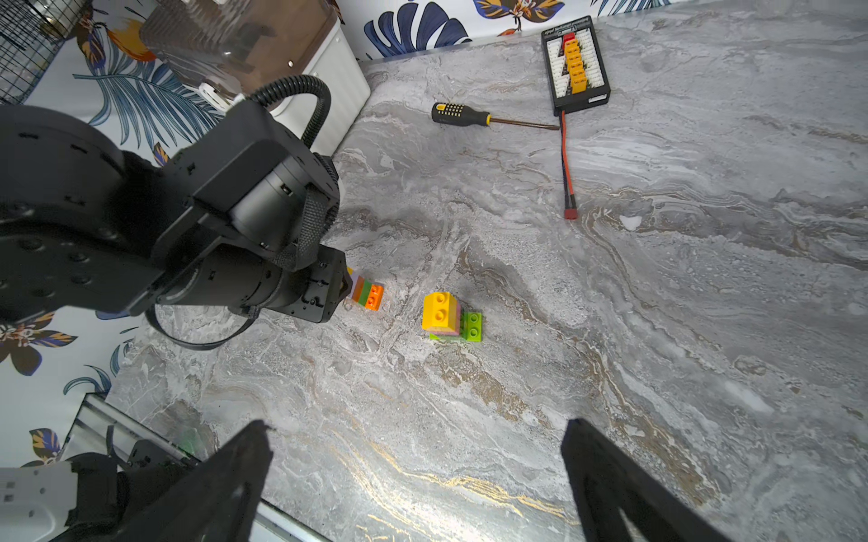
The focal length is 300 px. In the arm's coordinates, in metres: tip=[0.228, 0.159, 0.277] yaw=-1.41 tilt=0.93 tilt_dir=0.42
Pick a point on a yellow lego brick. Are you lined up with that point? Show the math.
Yellow lego brick: at (441, 313)
Where the gripper would land if lowered vertically: (503, 419)
Gap right in the image ~ -0.040 m
Gap up in the image ~ 0.086 m
Image right, in the arm's axes = (cos(yaw), sin(yaw)) = (cos(-1.41), sin(-1.41)) = (0.160, -0.987)
Image up, in the arm's axes = (-sin(yaw), cos(yaw)) = (0.987, 0.160)
Move = gap right * image right + gap up * image up = -0.040 * (0.160, -0.987) + 0.086 * (0.987, 0.160) = (0.078, 0.053) m
Goal = tip + move = (0.228, 0.159) + (0.078, 0.053) = (0.306, 0.212) m
Length of the move = sqrt(0.078**2 + 0.053**2) = 0.094 m
Lined up (within 0.02 m)? 0.094 >= 0.02, so no
